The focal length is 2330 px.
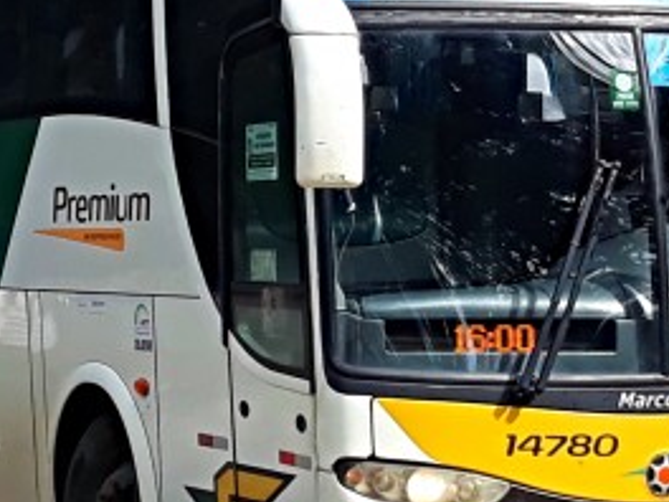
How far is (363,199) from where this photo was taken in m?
8.58

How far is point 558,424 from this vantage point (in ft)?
28.1

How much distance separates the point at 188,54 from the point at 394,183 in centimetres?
146

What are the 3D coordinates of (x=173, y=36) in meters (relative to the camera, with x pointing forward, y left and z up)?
(9.80, 0.68, 0.90)

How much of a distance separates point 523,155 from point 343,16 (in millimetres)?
1092

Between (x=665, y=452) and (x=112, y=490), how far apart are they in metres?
2.85

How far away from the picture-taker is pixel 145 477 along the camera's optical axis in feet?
32.6

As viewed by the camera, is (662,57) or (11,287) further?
(11,287)

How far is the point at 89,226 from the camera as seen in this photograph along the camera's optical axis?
10.5 m

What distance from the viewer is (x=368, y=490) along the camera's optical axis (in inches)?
332

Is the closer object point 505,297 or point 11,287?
point 505,297

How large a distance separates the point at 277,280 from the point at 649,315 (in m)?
1.41

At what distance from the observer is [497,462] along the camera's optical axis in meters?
8.49

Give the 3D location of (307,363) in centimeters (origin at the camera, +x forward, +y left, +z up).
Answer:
(858, 10, -41)

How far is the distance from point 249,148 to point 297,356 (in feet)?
2.98

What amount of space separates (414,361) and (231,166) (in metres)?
1.25

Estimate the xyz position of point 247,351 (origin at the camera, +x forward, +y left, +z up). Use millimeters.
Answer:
(9090, 341, -390)

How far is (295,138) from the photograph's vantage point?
8248mm

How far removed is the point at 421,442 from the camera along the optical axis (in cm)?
844

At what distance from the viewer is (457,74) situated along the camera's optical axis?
8742 mm
